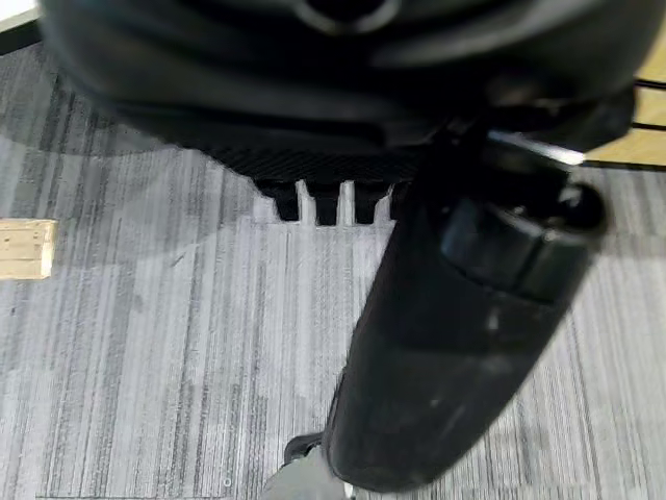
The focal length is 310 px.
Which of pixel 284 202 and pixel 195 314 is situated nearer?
pixel 284 202

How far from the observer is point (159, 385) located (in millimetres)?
569

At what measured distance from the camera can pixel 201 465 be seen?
547 mm

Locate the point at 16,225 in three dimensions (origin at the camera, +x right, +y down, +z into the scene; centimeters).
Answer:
(-64.7, -7.0, 60.6)

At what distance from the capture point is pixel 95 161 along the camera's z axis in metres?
0.65

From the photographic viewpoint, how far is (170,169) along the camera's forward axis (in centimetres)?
66.3

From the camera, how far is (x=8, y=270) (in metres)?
0.59

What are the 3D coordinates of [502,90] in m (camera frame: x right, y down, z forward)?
(0.022, -0.025, 0.046)

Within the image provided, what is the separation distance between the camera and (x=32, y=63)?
0.70 meters

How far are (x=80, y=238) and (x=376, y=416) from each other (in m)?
0.76

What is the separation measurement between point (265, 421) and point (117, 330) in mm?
321

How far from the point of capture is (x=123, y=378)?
56.7 cm

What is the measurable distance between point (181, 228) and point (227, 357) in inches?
10.78

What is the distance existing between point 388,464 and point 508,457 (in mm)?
672

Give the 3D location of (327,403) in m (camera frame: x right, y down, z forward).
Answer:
(-0.040, 0.263, 0.584)

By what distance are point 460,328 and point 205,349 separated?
24.71 inches

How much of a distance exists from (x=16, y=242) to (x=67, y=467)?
1.393 feet

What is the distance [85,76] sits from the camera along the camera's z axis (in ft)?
0.14

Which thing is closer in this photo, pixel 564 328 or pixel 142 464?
pixel 142 464

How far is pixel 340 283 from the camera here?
25.18 inches

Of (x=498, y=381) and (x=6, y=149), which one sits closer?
(x=498, y=381)

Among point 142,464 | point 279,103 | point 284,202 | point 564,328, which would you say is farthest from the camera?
point 564,328

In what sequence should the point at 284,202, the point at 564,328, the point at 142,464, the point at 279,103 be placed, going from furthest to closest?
the point at 564,328 → the point at 142,464 → the point at 284,202 → the point at 279,103
